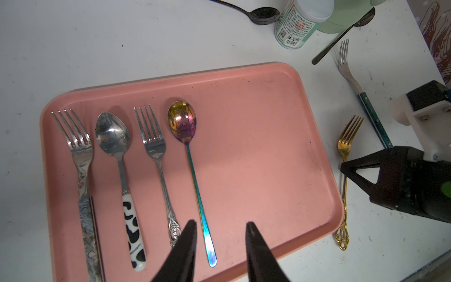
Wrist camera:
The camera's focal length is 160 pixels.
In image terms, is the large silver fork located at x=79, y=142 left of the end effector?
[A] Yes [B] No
A
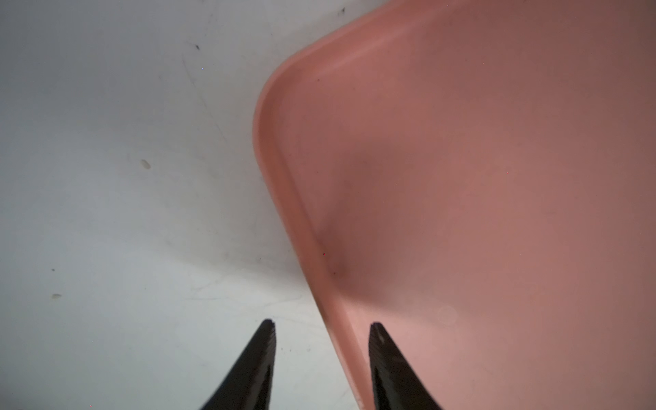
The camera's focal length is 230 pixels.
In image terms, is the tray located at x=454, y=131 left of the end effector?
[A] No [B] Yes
A
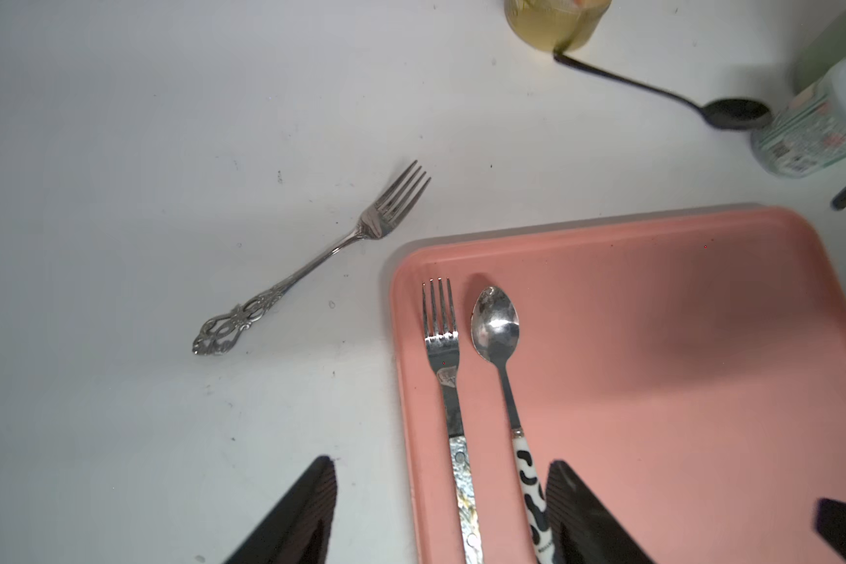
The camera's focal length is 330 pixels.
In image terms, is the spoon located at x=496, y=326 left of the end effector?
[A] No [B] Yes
A
